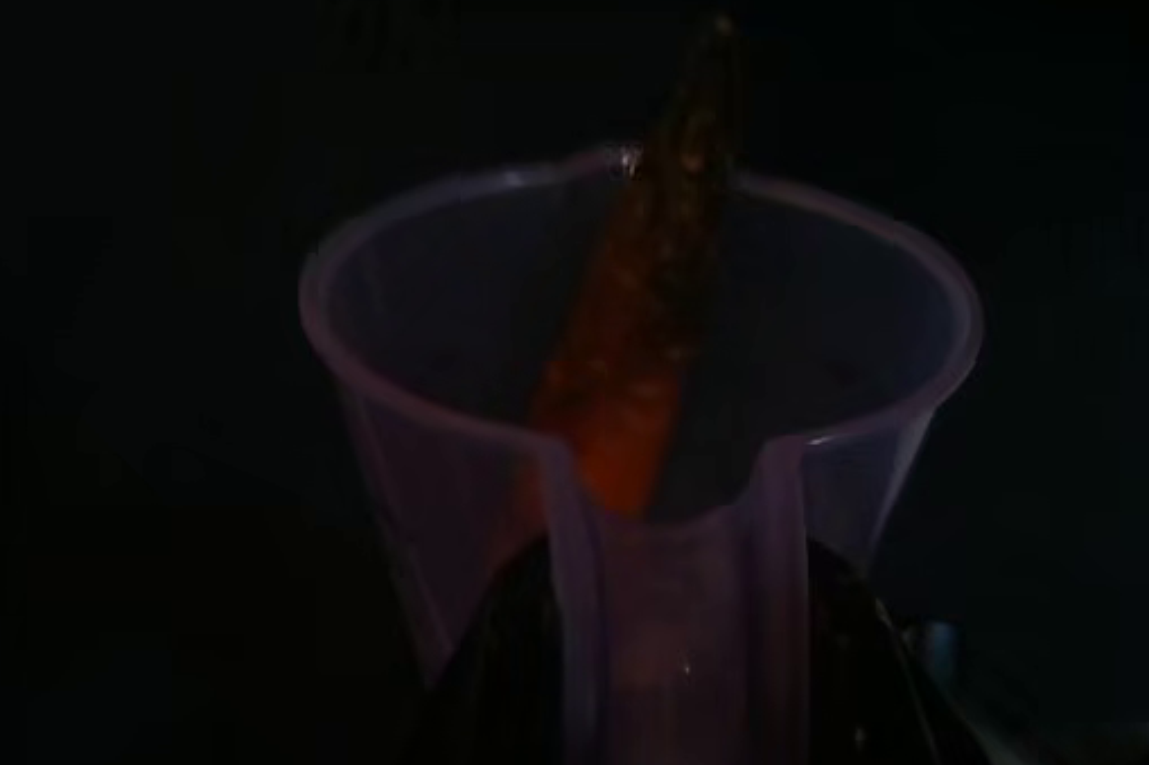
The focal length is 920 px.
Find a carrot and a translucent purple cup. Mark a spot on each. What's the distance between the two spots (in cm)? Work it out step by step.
Carrot: pixel (642, 335), depth: about 15.6 cm
Translucent purple cup: pixel (682, 673), depth: about 8.6 cm
Difference in the image plane: about 4.2 cm
Depth difference = 15.6 - 8.6 = 7.0 cm
Distance = sqrt(difference in the image plane^2 + depth difference^2) = sqrt(4.2^2 + 7.0^2) = 8.2 cm
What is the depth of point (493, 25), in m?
0.504
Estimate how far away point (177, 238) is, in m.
0.476
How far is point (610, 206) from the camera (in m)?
0.163
